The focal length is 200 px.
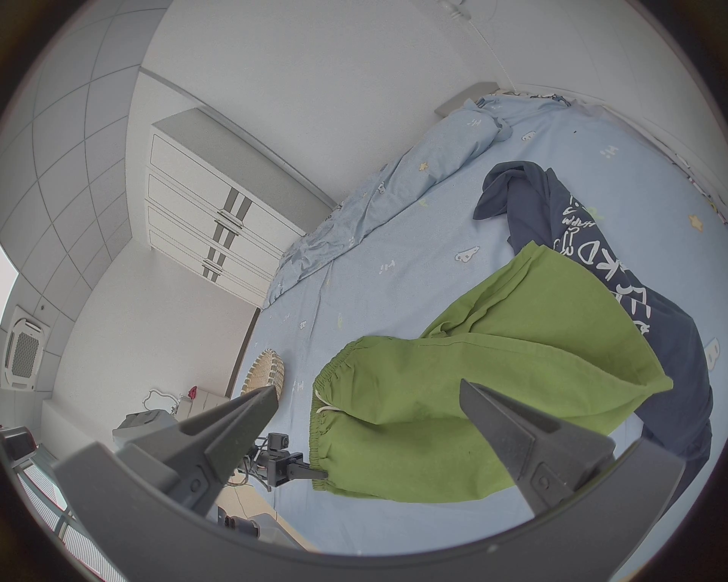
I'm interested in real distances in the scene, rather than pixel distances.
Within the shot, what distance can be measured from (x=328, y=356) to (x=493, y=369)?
411mm

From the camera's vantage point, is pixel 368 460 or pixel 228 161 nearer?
pixel 368 460

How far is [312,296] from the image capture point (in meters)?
0.793

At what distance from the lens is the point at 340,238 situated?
0.779 m

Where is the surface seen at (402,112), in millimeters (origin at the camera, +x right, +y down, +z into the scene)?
(275, -1249, 1058)

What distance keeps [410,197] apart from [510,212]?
354mm

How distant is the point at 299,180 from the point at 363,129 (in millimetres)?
704

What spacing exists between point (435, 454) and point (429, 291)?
27.9 centimetres

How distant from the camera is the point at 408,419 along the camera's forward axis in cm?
25.2

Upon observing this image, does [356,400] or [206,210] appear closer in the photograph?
[356,400]

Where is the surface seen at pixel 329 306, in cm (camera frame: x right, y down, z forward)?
(-11.0, 5.1, 63.7)

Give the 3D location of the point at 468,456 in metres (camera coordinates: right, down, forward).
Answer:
(0.132, 0.207, 0.181)

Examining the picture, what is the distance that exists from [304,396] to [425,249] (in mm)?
498

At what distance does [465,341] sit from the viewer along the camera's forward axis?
227mm

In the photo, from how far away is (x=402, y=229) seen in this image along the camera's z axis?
55.7 cm

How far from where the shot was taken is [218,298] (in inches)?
92.52

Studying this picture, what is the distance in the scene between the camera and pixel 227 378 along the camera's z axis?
2459 millimetres

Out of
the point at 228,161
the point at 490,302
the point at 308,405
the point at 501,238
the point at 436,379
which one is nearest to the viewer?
the point at 436,379

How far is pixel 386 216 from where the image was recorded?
0.642 m

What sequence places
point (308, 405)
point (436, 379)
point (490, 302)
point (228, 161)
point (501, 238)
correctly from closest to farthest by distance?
1. point (436, 379)
2. point (490, 302)
3. point (501, 238)
4. point (308, 405)
5. point (228, 161)

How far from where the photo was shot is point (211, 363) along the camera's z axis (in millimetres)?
2280

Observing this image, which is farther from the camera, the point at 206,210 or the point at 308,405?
the point at 206,210

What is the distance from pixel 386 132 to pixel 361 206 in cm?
96.0
